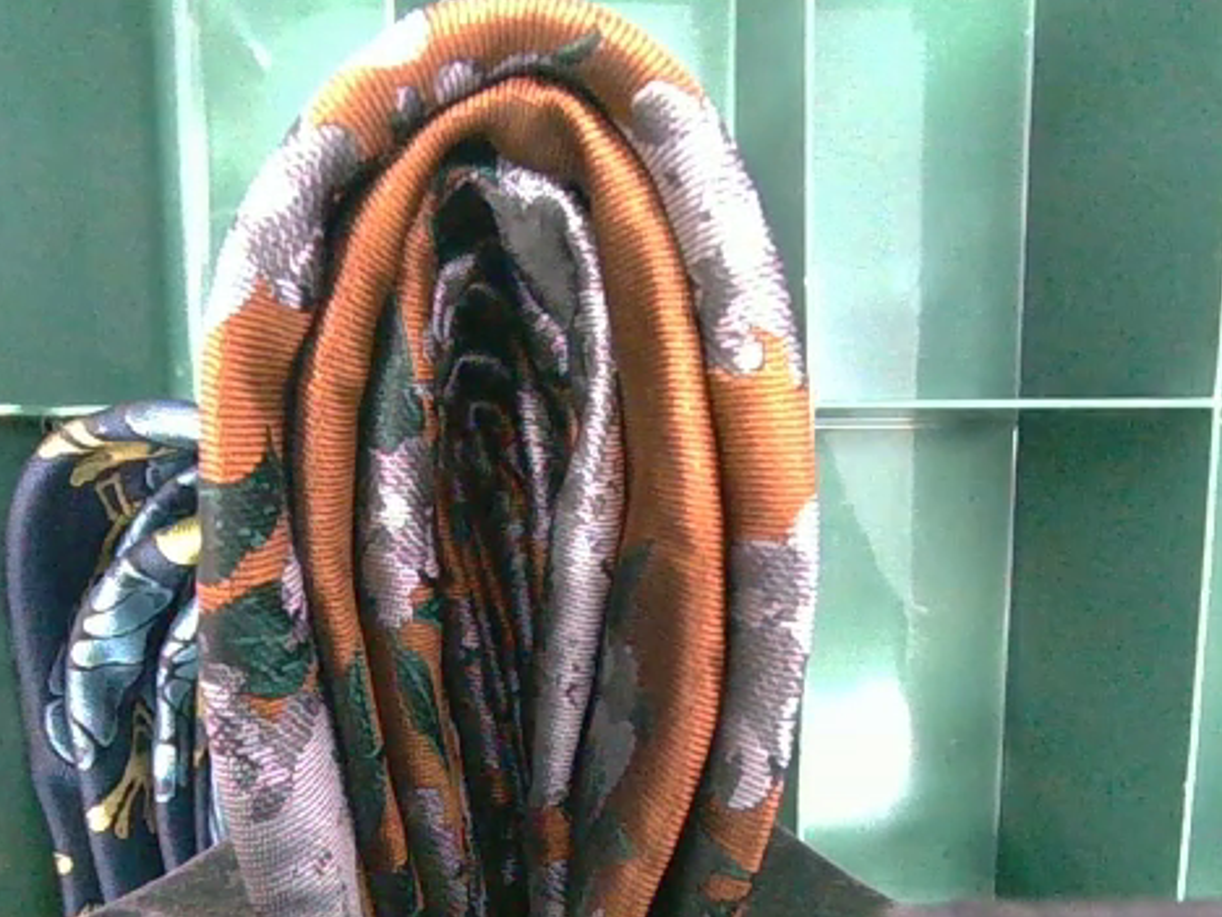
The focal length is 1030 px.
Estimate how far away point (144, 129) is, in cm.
19.5
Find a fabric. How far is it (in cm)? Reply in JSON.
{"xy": [507, 515], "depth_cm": 8.4}
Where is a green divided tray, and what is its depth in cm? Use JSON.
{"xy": [1082, 197], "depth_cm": 19.0}
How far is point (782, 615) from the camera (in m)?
0.066
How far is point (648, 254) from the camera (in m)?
0.065
